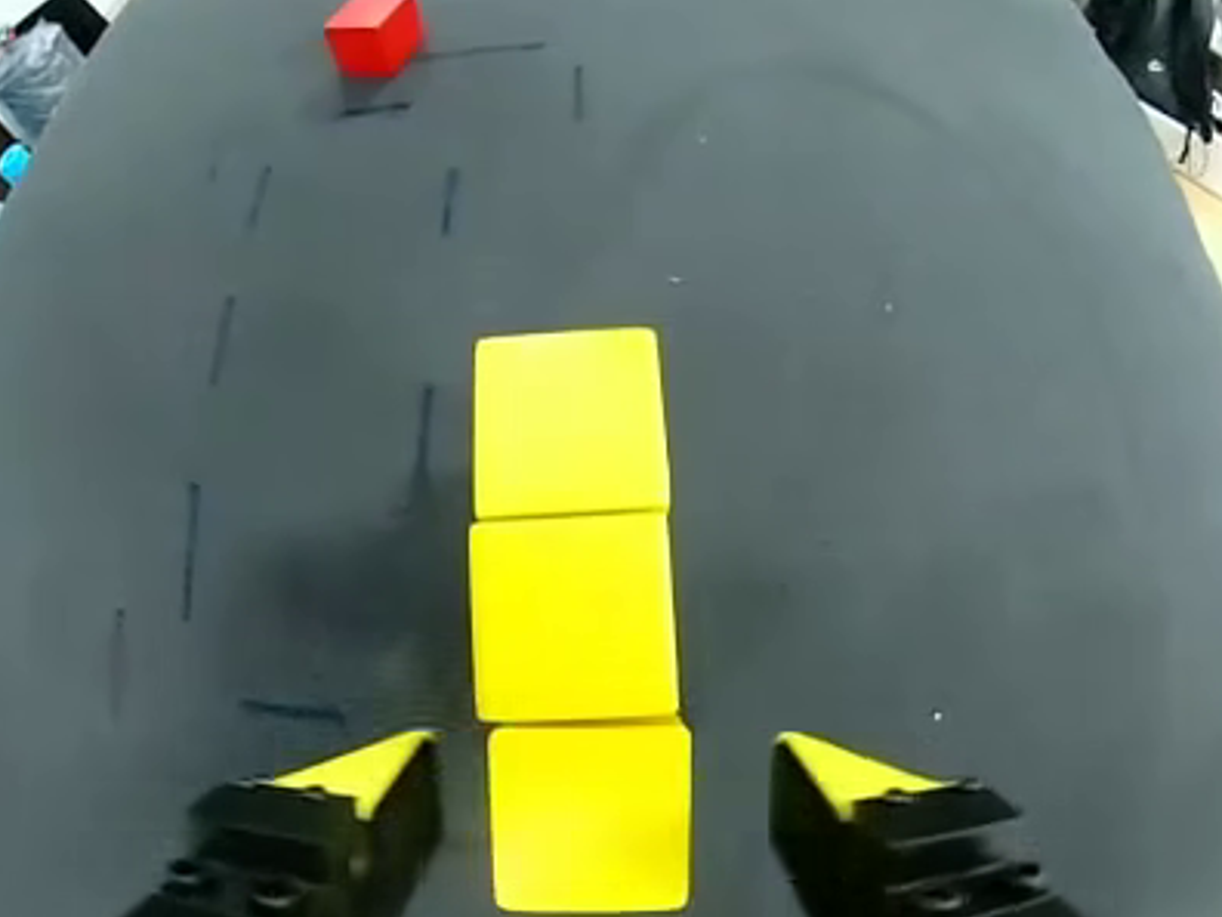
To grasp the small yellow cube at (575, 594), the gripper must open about 1 inch.
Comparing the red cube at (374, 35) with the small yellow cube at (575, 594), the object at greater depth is the red cube.
